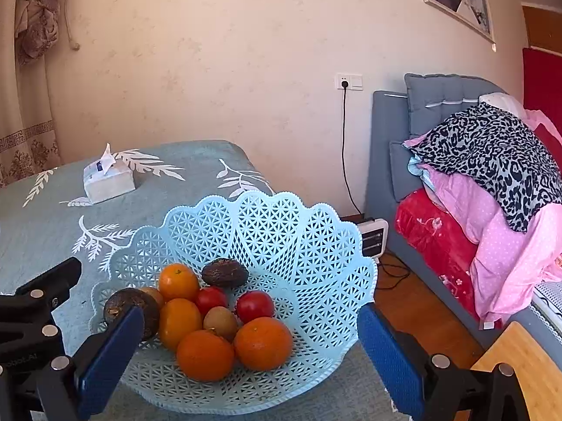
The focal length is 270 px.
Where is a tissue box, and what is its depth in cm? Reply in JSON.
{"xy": [102, 185], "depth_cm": 42.8}
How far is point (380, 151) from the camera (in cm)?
135.4
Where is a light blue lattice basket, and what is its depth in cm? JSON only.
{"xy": [302, 255], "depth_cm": 24.2}
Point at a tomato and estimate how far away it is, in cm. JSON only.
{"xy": [254, 304], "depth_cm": 19.3}
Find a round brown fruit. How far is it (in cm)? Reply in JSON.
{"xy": [220, 320], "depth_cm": 18.5}
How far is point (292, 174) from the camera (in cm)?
143.1
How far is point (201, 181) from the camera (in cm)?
47.6
